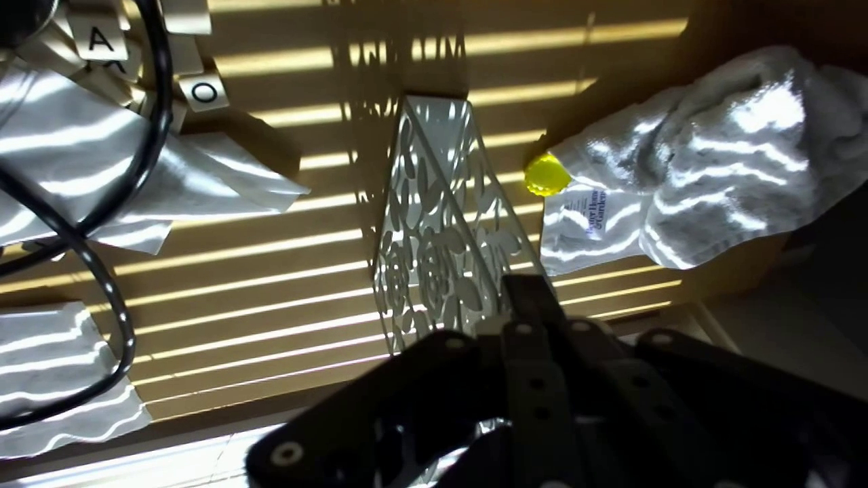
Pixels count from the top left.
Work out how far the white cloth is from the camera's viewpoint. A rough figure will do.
Roughly 13 inches
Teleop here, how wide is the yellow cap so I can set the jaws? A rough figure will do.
Roughly 1 inch
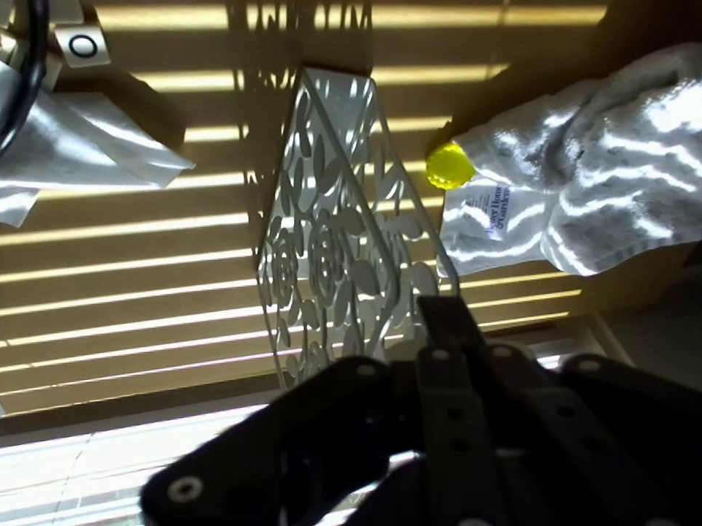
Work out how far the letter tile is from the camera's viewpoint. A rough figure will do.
Roughly 10 inches
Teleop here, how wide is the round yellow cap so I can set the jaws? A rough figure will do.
Roughly 1 inch
